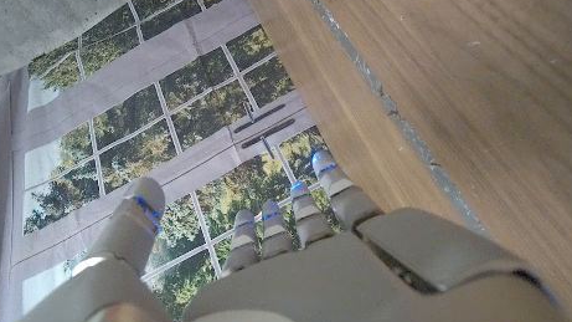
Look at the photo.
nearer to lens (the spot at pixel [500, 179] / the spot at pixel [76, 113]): The spot at pixel [500, 179]
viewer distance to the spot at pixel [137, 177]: 60.6 cm
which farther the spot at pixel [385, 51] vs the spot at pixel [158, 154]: The spot at pixel [158, 154]
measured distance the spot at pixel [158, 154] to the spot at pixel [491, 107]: 61.2 cm
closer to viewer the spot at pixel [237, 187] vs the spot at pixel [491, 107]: The spot at pixel [491, 107]
